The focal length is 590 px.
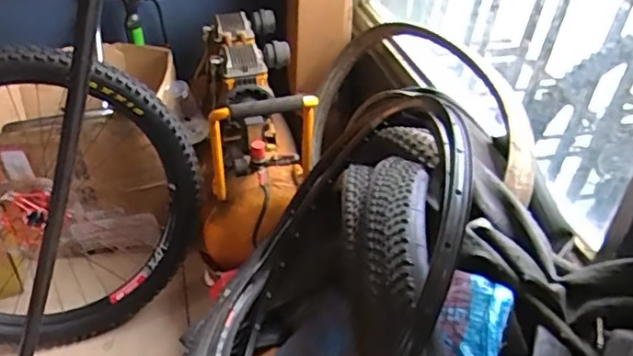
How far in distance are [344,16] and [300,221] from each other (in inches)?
22.25

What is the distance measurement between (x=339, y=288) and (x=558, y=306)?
1.558 ft

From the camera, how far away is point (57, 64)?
1.119 metres

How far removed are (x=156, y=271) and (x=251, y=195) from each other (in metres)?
0.324

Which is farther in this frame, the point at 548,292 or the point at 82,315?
the point at 82,315

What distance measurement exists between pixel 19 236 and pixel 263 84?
2.153 feet

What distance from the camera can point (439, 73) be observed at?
4.270 ft

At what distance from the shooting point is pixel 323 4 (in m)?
1.477

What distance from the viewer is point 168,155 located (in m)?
1.306

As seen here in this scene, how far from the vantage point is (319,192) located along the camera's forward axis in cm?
126.0

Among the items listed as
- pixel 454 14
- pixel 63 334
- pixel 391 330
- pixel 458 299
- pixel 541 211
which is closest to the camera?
pixel 391 330

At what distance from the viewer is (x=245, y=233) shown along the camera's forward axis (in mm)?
1371

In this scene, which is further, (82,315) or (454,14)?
(82,315)

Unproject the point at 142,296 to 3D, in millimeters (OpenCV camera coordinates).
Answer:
(-436, 295, 1452)

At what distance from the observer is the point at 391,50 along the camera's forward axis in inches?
55.58

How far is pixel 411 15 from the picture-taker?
146.2 centimetres

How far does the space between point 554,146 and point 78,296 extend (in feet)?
4.732

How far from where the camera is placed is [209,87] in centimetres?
168.2

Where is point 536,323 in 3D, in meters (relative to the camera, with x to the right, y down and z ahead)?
(0.252, 0.166, 0.732)

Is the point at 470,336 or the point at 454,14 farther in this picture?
the point at 454,14

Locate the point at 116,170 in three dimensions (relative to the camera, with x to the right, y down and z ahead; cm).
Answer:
(-49.1, -1.7, 139.6)

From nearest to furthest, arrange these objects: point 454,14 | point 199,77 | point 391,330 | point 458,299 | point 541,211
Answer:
point 391,330, point 458,299, point 541,211, point 454,14, point 199,77

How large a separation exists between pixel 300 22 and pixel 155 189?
58.3cm
